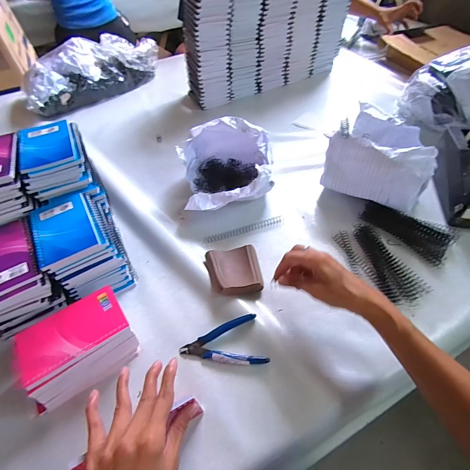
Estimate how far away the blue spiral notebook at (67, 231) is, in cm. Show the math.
Edges: (35, 251), (98, 223)
True size across the line of sight ~ 10.7 cm
Size in pixels = sqrt((98 - 35)**2 + (251 - 223)**2) = 69 px
Focal length ~ 290 px
Depth = focal length * true size / size in pixels = 290 * 10.7 / 69 = 45.0 cm
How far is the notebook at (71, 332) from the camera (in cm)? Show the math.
Edges: (16, 368), (118, 301)
True size across the line of sight ~ 16.2 cm
Size in pixels = sqrt((118 - 16)**2 + (368 - 301)**2) = 122 px
Depth = focal length * true size / size in pixels = 290 * 16.2 / 122 = 38.5 cm
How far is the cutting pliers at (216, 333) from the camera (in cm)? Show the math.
Edges: (179, 349), (269, 361)
True size across the line of sight ~ 13.1 cm
Size in pixels = sqrt((269 - 179)**2 + (361 - 349)**2) = 91 px
Depth = focal length * true size / size in pixels = 290 * 13.1 / 91 = 41.7 cm
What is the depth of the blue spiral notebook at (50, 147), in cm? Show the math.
Edges: (18, 153), (73, 140)
True size across the line of sight ~ 9.6 cm
Size in pixels = sqrt((73 - 18)**2 + (153 - 140)**2) = 57 px
Depth = focal length * true size / size in pixels = 290 * 9.6 / 57 = 48.8 cm
